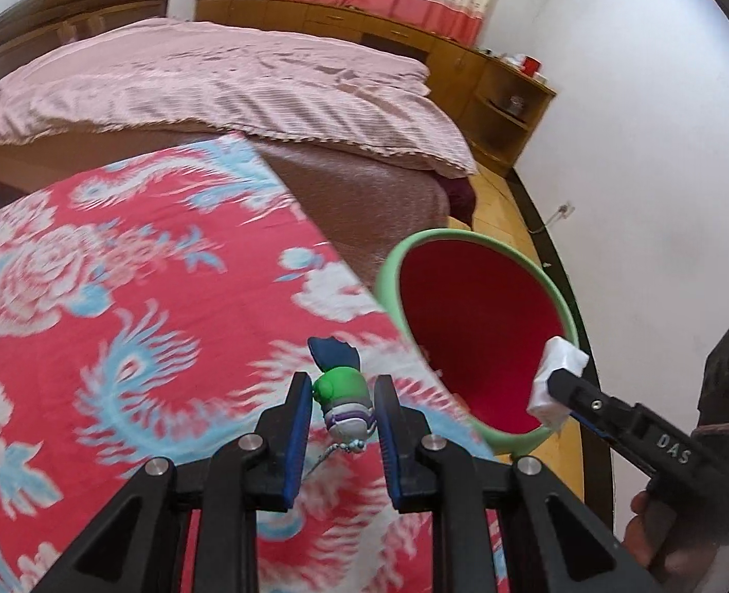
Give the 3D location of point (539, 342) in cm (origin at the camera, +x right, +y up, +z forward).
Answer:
(22.0, -5.6, 35.2)

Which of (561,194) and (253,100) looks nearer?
(253,100)

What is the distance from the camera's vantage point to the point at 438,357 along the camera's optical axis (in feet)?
1.586

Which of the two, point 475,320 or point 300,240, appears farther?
point 475,320

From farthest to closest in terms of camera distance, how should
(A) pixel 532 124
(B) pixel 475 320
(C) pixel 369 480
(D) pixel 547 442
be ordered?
(A) pixel 532 124, (D) pixel 547 442, (B) pixel 475 320, (C) pixel 369 480

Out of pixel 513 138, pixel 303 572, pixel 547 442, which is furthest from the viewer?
pixel 513 138

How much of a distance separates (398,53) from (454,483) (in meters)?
2.979

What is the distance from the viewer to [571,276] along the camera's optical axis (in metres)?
1.245

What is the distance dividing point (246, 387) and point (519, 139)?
245.8 cm

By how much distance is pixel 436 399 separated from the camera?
19.0 centimetres

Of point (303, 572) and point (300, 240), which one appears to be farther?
point (300, 240)

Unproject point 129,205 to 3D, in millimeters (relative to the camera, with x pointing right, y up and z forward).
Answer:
(-205, 82, 214)

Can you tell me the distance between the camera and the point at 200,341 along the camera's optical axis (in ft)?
0.551

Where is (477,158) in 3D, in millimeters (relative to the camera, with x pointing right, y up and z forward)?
(861, 1039, 2124)

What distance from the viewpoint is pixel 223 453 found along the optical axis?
0.224 feet

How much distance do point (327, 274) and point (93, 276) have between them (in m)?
0.179

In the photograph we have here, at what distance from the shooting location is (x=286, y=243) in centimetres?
23.8

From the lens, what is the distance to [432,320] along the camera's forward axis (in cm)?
44.8

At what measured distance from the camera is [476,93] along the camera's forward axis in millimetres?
1982

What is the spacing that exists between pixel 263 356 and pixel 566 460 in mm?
1099

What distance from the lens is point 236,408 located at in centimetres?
15.2

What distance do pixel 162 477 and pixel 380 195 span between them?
1.962ft

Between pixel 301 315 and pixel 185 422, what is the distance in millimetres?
99
